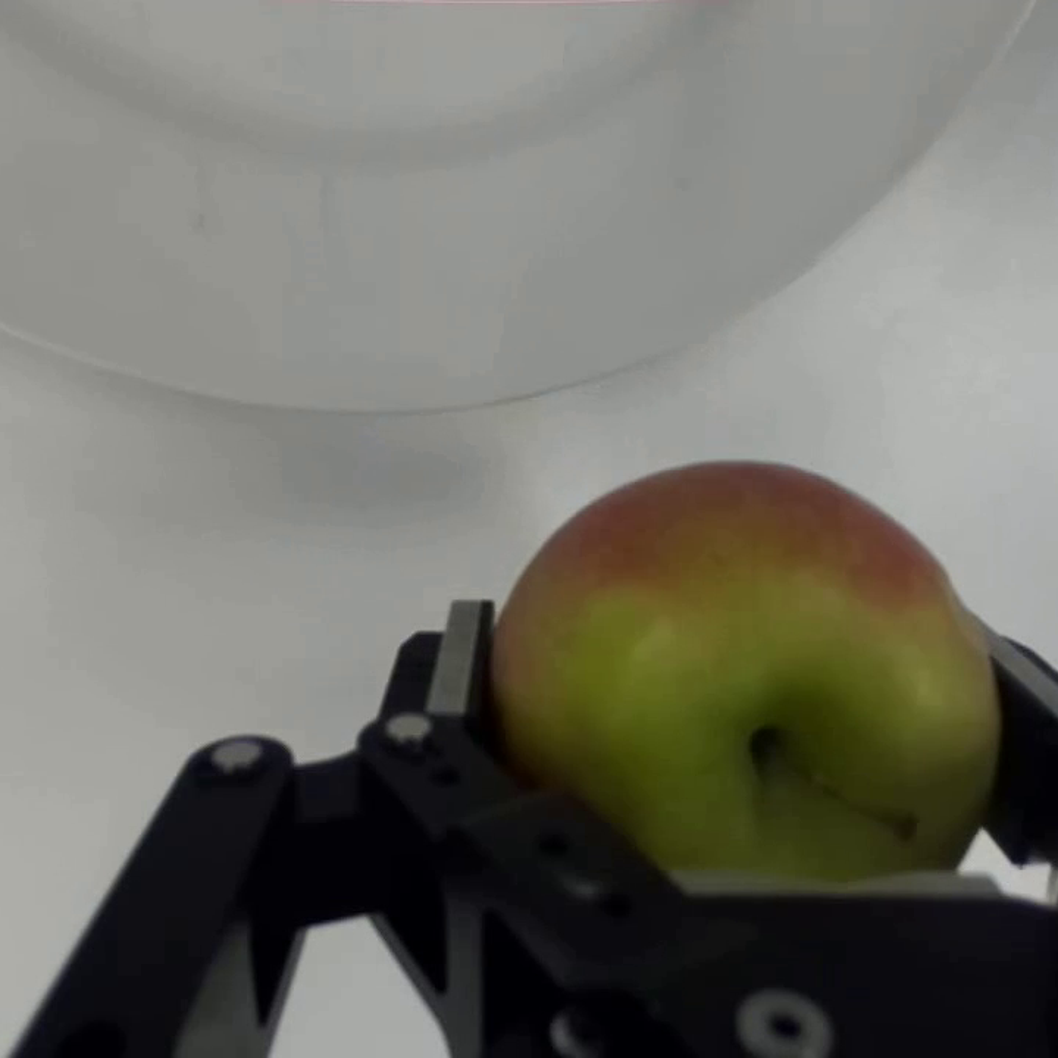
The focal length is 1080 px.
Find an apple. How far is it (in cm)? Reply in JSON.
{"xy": [739, 663], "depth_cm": 12.4}
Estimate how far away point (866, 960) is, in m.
0.092
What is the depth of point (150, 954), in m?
0.089
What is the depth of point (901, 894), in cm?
10.8
